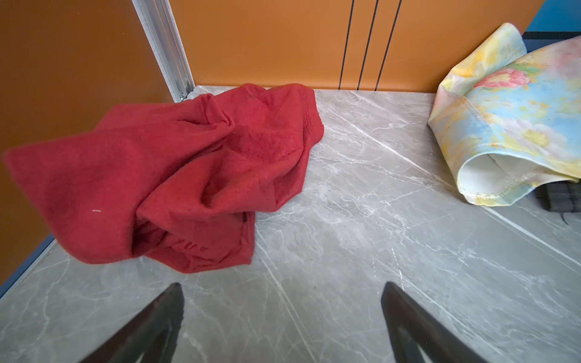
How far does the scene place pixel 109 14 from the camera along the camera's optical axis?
30.1cm

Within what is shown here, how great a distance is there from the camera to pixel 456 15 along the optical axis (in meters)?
0.327

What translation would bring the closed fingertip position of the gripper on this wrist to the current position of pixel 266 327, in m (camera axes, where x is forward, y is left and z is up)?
(0.055, 0.013, -0.051)

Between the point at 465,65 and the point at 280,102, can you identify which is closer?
the point at 280,102

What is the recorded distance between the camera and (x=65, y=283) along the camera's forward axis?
0.568ft

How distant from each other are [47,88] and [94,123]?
0.196ft

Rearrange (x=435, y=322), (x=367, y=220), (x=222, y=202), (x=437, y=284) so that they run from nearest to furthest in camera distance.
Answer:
(x=435, y=322)
(x=222, y=202)
(x=437, y=284)
(x=367, y=220)

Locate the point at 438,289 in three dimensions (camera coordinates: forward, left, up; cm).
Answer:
(16.2, -12.3, -8.2)

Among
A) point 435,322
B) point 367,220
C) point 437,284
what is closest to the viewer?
point 435,322

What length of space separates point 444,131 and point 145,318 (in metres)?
0.313

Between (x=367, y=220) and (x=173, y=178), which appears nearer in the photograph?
(x=173, y=178)

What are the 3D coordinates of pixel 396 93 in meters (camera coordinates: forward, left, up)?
(0.372, -0.206, 0.146)

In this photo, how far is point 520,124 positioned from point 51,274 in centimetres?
46.3

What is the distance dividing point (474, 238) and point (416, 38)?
33.0 cm

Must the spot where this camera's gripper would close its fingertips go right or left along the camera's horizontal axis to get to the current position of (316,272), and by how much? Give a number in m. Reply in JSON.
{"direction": "right", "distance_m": 0.028}

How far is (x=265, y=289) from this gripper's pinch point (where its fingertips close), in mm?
81

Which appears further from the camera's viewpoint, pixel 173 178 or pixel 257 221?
pixel 257 221

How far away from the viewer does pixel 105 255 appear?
0.429 feet

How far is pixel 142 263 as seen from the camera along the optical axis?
7.22 inches

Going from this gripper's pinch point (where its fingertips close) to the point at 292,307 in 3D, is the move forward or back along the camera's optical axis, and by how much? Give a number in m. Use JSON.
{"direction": "forward", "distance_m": 0.063}

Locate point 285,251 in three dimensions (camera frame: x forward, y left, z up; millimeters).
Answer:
(186, -1, -63)

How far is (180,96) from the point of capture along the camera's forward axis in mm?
446

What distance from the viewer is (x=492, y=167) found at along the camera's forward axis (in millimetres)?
209

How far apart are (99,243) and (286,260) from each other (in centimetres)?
13.2

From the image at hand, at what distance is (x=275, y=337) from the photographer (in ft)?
0.476

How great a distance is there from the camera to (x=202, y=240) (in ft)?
0.461

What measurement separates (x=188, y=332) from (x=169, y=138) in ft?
0.443
